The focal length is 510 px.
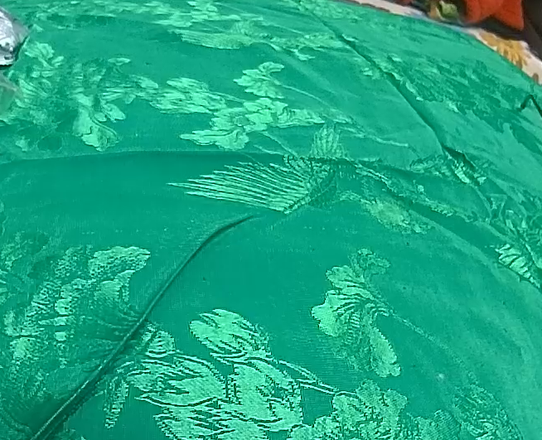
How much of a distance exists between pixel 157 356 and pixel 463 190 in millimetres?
182

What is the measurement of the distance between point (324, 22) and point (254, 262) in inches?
13.75

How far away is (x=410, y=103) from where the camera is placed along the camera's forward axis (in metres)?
0.33

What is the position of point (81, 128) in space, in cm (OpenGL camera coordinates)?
(-8.7, 4.7, -23.1)

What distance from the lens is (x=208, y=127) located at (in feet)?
0.81

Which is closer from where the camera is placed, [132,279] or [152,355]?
[152,355]

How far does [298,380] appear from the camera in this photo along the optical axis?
0.14 m

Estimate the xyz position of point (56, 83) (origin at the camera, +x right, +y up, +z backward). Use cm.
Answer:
(-11.6, 8.3, -27.1)

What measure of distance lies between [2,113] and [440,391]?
235 millimetres

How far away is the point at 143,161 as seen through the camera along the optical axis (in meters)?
0.21

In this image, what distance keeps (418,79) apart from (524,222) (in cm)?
16.7

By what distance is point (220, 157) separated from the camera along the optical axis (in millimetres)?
226

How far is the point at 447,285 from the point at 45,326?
14.5 centimetres

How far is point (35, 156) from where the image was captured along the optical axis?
208mm

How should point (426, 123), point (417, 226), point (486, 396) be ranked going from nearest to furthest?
1. point (486, 396)
2. point (417, 226)
3. point (426, 123)

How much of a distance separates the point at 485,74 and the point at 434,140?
8.61 inches

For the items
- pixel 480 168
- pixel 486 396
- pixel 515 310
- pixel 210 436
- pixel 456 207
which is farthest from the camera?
pixel 480 168

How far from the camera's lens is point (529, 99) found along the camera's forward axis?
42.7 cm

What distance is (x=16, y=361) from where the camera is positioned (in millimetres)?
125

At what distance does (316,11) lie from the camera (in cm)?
48.7

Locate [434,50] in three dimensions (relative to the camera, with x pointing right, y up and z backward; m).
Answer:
(0.165, 0.169, -0.466)

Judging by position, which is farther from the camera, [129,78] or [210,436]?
[129,78]

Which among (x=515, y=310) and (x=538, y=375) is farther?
(x=515, y=310)
